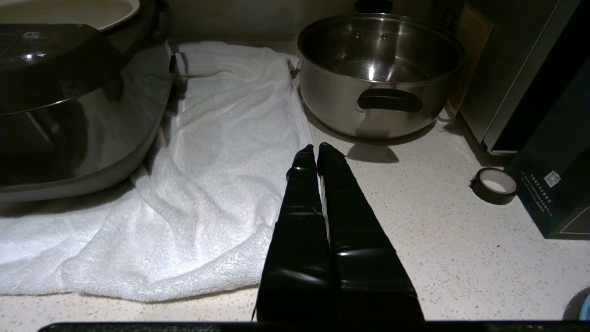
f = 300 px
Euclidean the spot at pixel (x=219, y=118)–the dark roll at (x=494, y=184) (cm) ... 43.3
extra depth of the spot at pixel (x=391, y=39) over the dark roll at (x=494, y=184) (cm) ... 14.3
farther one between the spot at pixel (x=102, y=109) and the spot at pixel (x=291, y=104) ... spot at pixel (x=291, y=104)
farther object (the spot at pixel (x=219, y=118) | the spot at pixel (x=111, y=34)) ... spot at pixel (x=219, y=118)
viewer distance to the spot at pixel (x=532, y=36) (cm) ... 34.8
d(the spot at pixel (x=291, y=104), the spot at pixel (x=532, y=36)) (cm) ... 34.8
